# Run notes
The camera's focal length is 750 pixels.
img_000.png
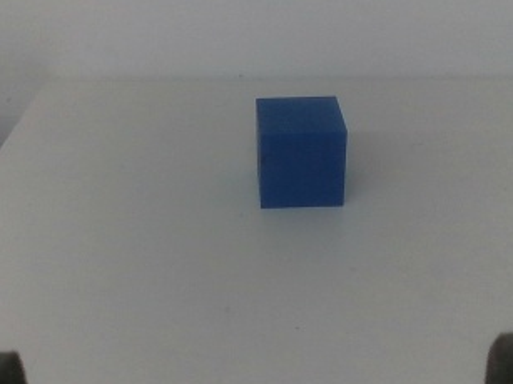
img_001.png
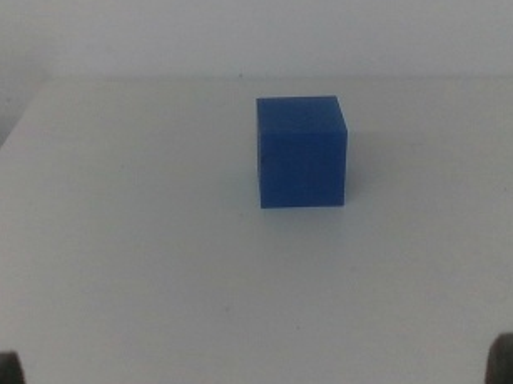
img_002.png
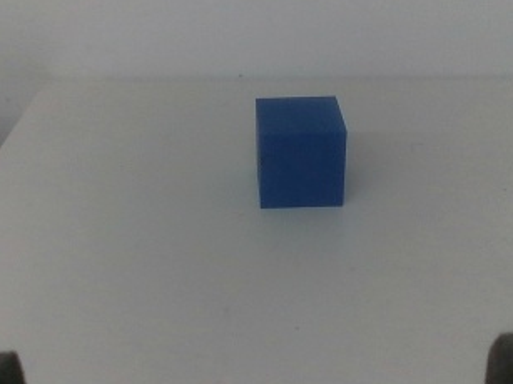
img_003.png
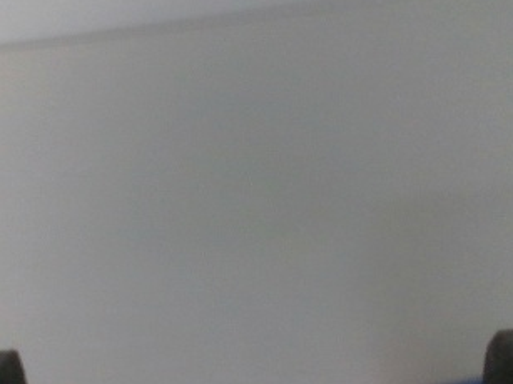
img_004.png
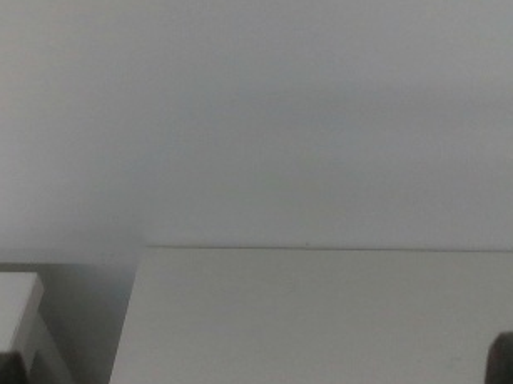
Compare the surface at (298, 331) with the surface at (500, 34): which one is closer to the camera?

surface at (500, 34)

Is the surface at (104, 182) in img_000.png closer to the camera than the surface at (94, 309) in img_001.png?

no

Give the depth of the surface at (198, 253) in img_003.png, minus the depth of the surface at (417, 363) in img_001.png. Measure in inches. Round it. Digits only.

7

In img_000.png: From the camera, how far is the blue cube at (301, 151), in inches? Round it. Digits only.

17

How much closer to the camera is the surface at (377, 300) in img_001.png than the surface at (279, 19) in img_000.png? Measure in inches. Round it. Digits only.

9

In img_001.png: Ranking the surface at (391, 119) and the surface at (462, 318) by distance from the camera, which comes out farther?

surface at (391, 119)

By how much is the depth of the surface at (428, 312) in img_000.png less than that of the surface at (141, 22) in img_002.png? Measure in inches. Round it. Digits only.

10

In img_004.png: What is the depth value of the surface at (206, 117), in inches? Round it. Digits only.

25

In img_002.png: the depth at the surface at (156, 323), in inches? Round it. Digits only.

15

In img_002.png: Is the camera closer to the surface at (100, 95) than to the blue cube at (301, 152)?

no

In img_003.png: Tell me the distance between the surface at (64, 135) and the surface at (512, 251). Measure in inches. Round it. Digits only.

13

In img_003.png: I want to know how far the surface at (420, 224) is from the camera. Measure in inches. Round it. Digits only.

21

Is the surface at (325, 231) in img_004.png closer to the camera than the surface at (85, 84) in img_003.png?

no

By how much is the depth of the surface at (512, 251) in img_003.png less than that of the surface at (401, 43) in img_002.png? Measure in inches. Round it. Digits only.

4

